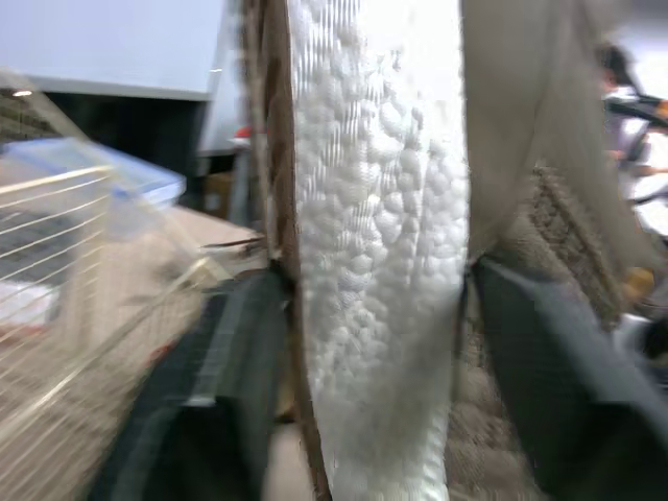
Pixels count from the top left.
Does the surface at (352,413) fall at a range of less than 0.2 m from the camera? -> Yes.
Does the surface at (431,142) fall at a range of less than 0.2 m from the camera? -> Yes.
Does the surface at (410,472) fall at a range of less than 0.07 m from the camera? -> No.
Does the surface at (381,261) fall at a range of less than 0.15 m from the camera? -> Yes.
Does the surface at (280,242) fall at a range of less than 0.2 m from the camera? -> Yes.
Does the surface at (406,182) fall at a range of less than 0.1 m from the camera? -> Yes.
